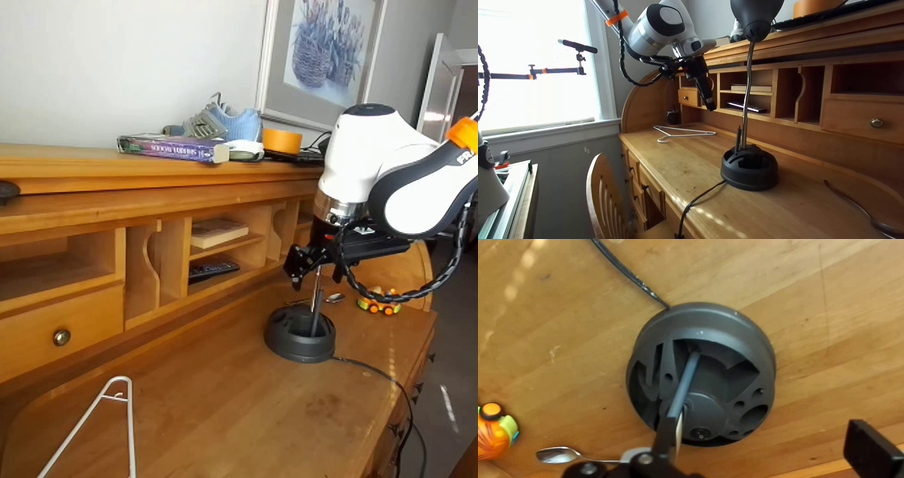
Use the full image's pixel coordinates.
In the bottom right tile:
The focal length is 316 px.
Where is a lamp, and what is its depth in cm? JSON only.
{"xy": [708, 411], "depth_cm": 30.8}
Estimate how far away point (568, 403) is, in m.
0.46
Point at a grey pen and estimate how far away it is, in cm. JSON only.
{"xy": [685, 383], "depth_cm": 29.0}
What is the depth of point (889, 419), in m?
0.40
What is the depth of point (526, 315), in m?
0.37
